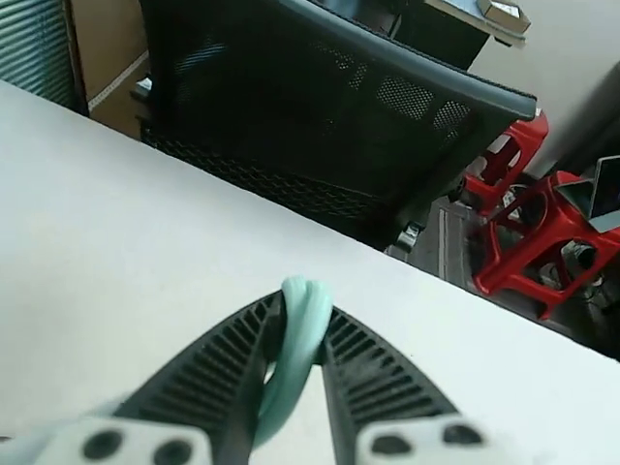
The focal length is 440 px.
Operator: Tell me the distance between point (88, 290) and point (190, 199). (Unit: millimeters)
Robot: 132 mm.
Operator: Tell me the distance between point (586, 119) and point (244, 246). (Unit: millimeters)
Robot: 1959 mm.
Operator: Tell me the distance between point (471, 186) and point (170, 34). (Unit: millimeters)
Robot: 1696 mm.
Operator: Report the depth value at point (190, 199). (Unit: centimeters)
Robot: 42.8 cm.
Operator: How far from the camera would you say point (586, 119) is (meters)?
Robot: 1.873 m.
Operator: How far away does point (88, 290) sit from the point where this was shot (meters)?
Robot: 0.332 m.
